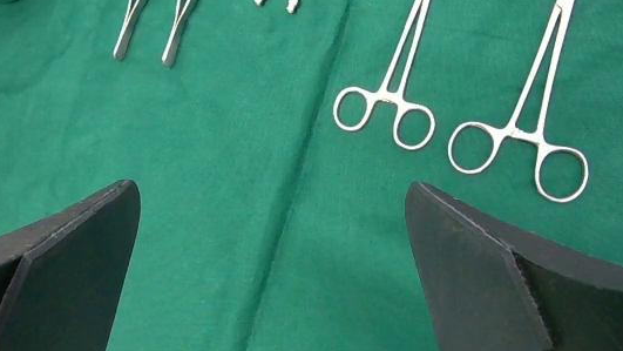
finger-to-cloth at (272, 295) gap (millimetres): 148
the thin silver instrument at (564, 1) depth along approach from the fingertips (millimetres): 120
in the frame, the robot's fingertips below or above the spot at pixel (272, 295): above
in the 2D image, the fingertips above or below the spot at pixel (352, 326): above
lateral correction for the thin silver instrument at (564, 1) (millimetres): 155 right
